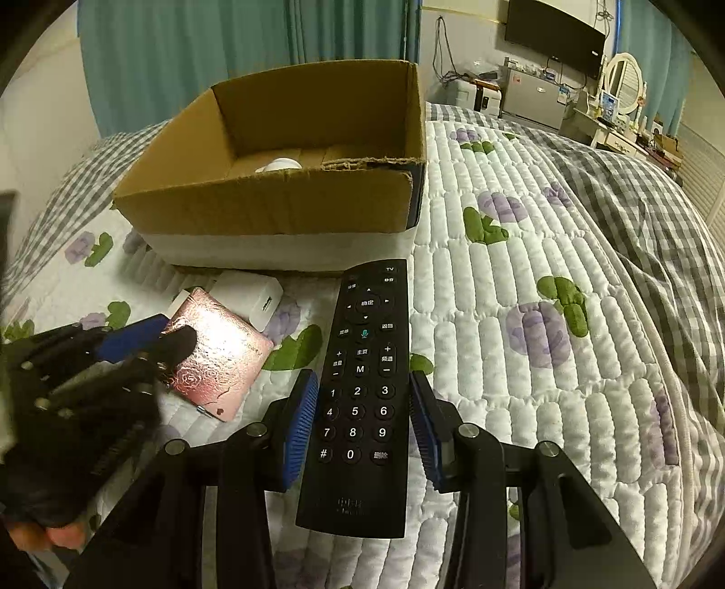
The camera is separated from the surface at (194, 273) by 22.5 cm.
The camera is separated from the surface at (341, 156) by 27.7 cm.
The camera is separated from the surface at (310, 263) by 18.7 cm.
